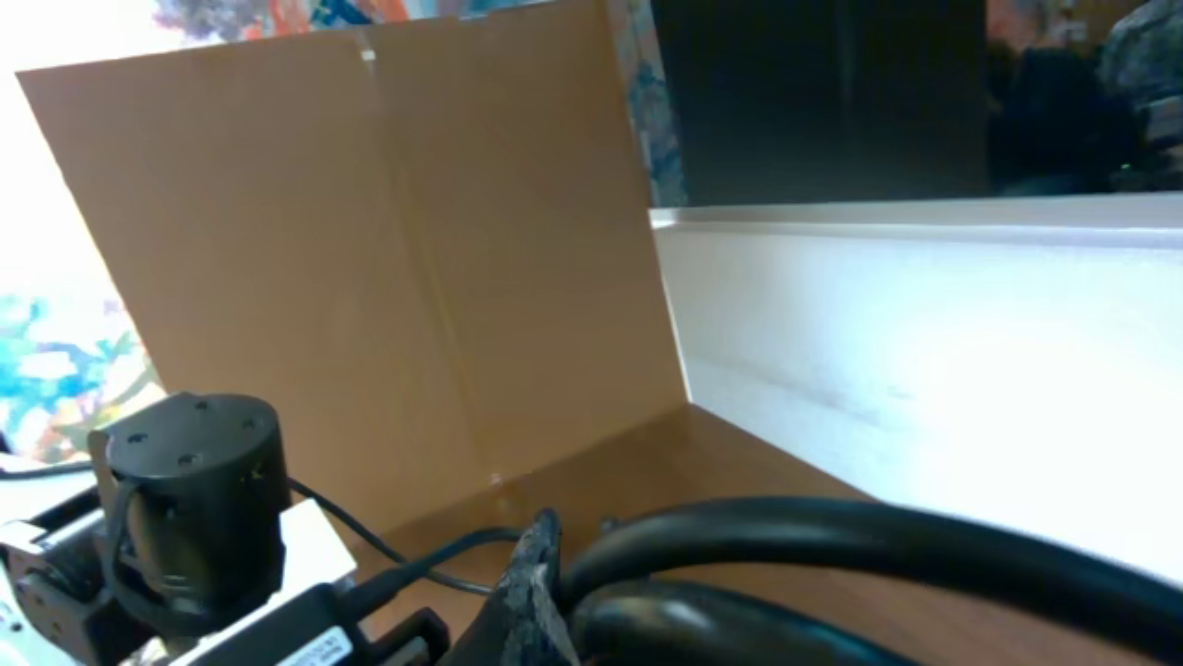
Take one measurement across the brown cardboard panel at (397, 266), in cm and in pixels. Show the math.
True size ≈ 81.7 cm
Edge pixels: (131, 314), (647, 223)
Size in pixels = √((647 − 131)² + (314 − 223)²) = 524 px
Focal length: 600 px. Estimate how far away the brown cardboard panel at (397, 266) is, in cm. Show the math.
Depth = focal length × true size ÷ size in pixels = 600 × 81.7 ÷ 524 = 93.5 cm
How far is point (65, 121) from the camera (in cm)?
76.0
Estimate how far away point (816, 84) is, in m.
1.20
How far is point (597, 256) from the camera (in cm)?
109.0
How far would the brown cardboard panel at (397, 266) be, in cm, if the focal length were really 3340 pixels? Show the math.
Depth = focal length × true size ÷ size in pixels = 3340 × 81.7 ÷ 524 = 520.8 cm
